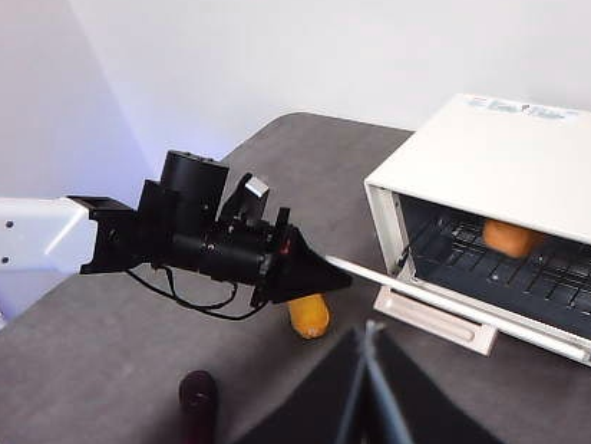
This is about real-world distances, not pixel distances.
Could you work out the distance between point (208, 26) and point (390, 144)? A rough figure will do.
about 468 mm
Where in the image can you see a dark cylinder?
(198, 400)
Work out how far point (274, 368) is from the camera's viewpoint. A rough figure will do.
about 811 mm
